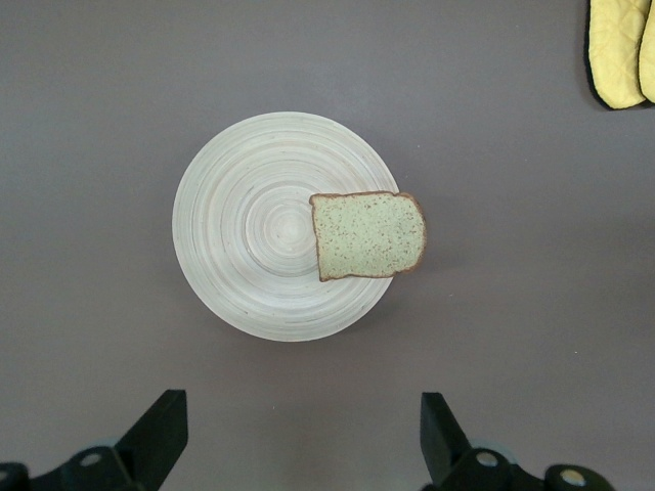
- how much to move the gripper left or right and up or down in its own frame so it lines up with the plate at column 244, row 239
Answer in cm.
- left by 10.8 cm, up by 4.3 cm
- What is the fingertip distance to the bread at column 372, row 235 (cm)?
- 34.9 cm
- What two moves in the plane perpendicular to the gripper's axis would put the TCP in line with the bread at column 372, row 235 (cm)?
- right by 6.1 cm, up by 5.0 cm
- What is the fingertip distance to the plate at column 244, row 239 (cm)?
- 39.8 cm
